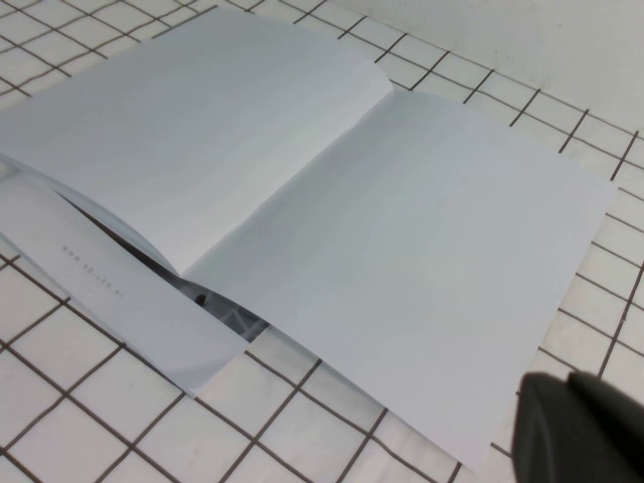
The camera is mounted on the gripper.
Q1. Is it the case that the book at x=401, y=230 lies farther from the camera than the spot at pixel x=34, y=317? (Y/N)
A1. Y

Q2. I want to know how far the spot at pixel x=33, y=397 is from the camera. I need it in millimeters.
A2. 334

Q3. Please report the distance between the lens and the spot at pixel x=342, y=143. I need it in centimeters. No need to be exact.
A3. 50

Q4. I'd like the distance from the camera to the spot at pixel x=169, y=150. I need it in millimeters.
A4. 457

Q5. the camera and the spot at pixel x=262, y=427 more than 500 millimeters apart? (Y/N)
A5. N

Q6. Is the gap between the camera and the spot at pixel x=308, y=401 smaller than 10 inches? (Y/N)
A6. N

